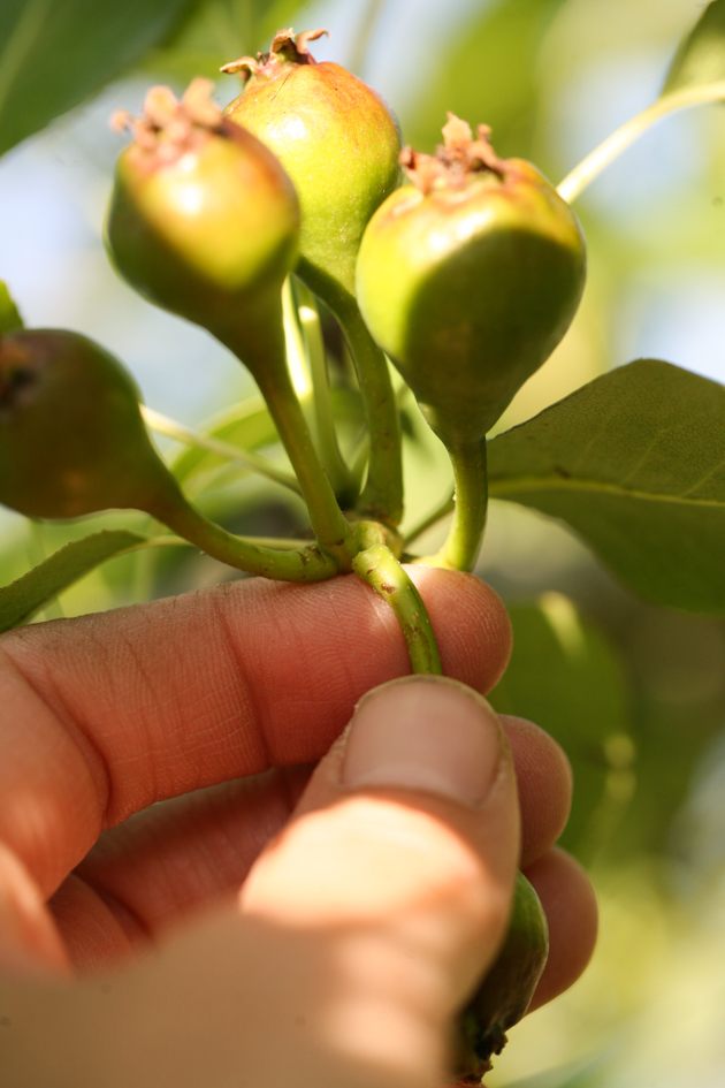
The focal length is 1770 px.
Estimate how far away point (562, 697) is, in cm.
27.2
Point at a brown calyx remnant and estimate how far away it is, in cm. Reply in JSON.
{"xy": [173, 121], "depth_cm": 16.2}
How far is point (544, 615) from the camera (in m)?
0.27
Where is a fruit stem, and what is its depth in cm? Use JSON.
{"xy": [291, 426], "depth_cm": 18.2}
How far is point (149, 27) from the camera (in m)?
0.26
